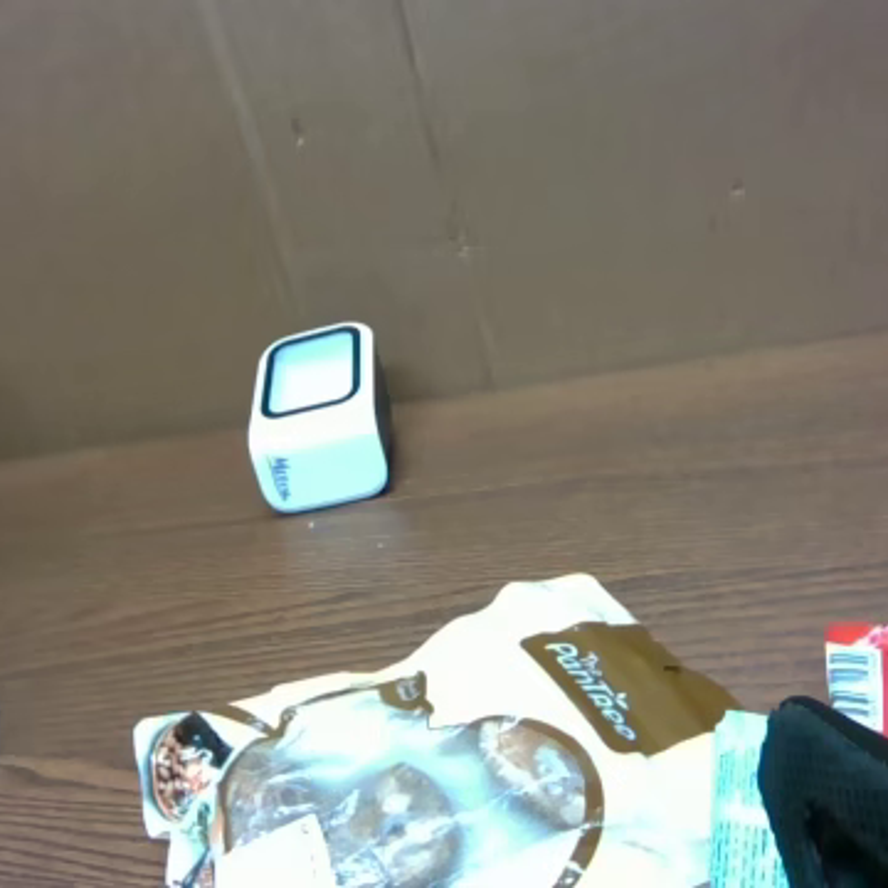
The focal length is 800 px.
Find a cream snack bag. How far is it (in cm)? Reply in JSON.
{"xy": [497, 763], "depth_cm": 28.8}
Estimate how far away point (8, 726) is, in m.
0.429
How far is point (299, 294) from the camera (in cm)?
66.2
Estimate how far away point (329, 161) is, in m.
0.600
